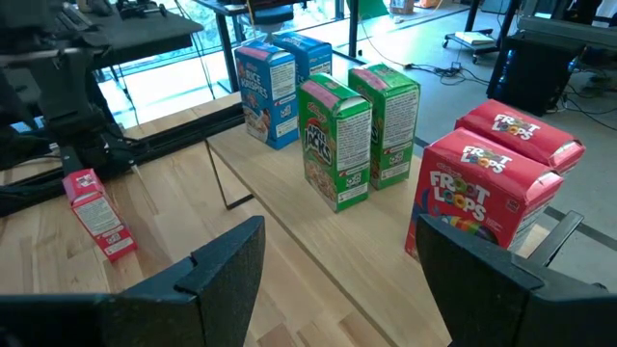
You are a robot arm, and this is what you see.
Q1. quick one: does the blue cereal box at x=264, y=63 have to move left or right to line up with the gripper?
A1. right

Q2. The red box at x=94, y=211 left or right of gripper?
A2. left

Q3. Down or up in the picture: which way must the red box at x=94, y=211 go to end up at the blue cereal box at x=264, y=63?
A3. up

